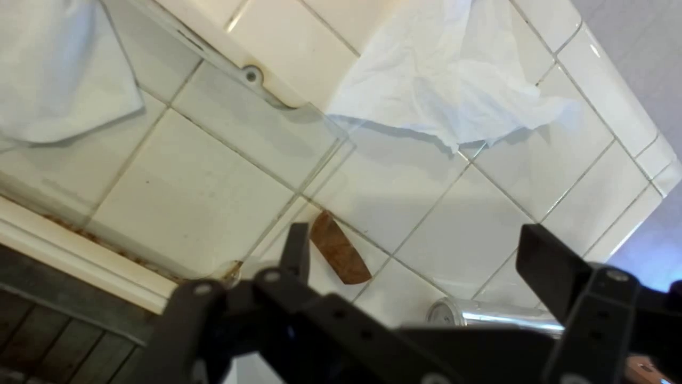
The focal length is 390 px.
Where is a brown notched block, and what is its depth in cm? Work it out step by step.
Position in the image: (330, 240)
Opposite edges: (315, 219), (360, 283)
Size in the image = √((360 - 315)² + (283 - 219)²) = 78 px
Real size ≈ 6.8 cm
Distance = focal length · real size / size in the image = 390 · 6.8 / 78 = 34.0 cm
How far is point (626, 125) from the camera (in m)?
0.376
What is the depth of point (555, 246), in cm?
13.4
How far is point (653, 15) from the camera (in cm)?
34.6
